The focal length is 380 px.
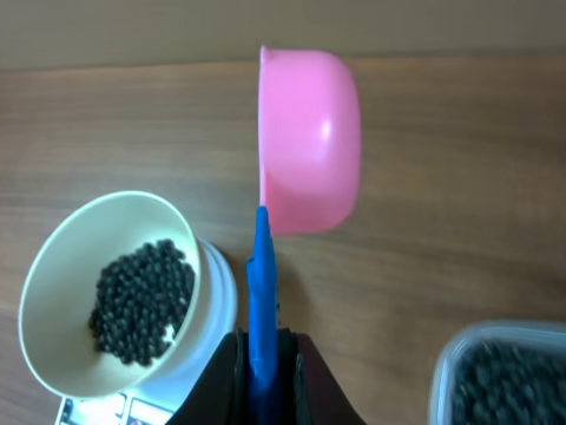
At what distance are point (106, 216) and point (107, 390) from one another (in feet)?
0.487

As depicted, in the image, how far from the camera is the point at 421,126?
398 millimetres

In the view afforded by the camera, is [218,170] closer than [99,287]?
No

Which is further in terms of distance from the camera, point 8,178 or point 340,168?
point 8,178

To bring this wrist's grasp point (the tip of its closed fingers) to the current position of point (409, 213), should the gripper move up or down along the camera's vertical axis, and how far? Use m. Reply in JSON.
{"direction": "up", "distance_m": 0.034}

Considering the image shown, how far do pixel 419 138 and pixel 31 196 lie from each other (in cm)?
50.7

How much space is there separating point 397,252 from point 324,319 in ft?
0.297

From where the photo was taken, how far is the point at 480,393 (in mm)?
239

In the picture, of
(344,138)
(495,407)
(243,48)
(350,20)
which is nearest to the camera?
(344,138)

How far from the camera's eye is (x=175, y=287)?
1.141 ft

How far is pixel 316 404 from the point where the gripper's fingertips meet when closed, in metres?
0.035

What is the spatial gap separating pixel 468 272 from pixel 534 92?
0.196 meters

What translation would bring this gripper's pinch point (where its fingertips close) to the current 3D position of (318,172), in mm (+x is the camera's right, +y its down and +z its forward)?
(15, -48, 31)

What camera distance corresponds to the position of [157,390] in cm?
33.7

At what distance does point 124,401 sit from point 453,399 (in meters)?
0.276

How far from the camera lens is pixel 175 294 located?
1.133 feet

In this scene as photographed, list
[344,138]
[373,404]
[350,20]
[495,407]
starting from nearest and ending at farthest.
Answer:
[344,138] < [495,407] < [373,404] < [350,20]

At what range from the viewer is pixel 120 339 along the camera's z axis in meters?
0.339

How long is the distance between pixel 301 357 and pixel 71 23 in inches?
23.80

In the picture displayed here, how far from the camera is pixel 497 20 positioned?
1.250 ft

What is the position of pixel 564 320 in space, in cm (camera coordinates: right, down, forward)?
(21.6, 8.3, 29.9)

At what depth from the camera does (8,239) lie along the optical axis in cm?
49.6

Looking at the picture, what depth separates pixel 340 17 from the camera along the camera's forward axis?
1.367ft

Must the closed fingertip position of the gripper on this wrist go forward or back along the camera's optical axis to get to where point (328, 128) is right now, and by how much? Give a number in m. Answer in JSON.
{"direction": "forward", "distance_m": 0.029}

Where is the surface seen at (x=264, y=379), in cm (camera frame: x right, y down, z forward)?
(-0.4, 3.2, 7.4)

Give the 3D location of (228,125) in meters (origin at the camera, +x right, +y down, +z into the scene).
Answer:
(-0.068, -0.107, 0.469)

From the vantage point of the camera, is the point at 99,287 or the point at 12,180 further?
the point at 12,180
